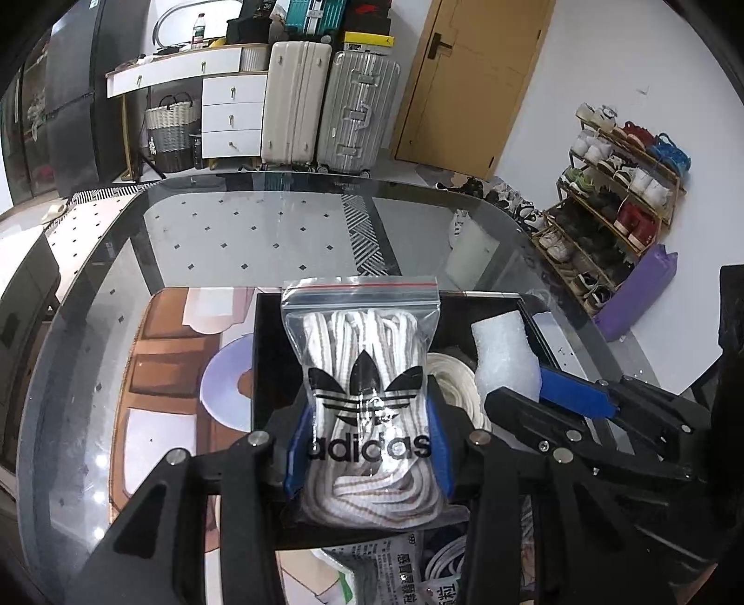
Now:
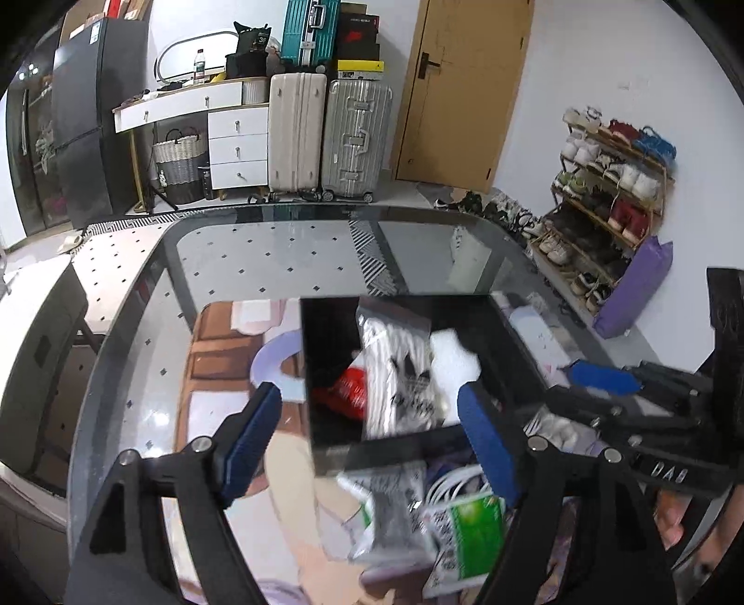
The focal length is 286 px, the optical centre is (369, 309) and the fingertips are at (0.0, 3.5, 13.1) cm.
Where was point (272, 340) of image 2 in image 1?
[230, 344]
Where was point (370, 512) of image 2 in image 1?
[352, 585]
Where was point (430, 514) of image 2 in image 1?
[433, 589]
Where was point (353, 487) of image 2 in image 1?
[328, 555]
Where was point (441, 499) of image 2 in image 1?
[445, 571]
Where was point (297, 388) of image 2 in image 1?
[247, 413]
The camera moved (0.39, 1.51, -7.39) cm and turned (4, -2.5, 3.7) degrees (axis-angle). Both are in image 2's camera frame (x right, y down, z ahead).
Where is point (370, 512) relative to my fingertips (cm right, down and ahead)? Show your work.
Same point in image 1: (352, 585)
Lens distortion: too large to triangulate
Estimated depth ≈ 15.4 cm
Right of the camera ≈ 0.0 cm
Down from the camera ≈ 13.4 cm
Offset = (right, down, depth) - fingertips = (0.0, 13.4, 15.4) - (0.0, 3.5, 13.1) = (0.0, 9.9, 2.3) cm
Would the fingertips close on that exact spot? no
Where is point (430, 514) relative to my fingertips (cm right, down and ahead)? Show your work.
Same point in image 1: (433, 589)
Lens distortion: too large to triangulate
Estimated depth ≈ 15.3 cm
Right of the camera ≈ 4.1 cm
Down from the camera ≈ 13.7 cm
Offset = (right, down, depth) - fingertips = (4.1, 13.7, 15.3) - (0.0, 3.5, 13.1) = (4.1, 10.2, 2.2) cm
Would the fingertips close on that exact spot? no
